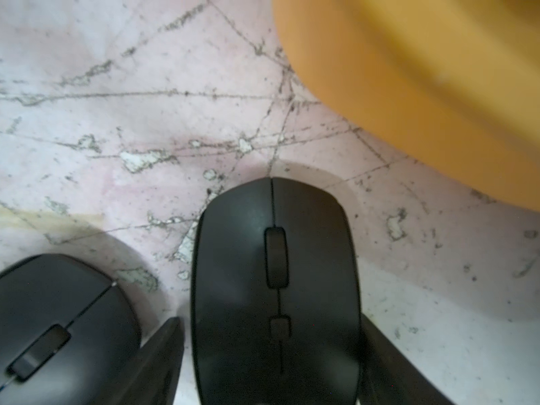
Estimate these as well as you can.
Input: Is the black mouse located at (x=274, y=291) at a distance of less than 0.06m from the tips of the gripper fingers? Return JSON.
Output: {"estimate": true}
